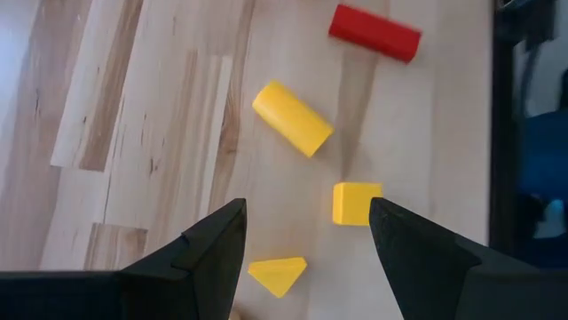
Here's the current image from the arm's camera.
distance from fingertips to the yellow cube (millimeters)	103
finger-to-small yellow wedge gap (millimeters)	103
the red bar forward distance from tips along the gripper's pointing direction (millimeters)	165
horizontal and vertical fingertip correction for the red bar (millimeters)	right 63, then up 75
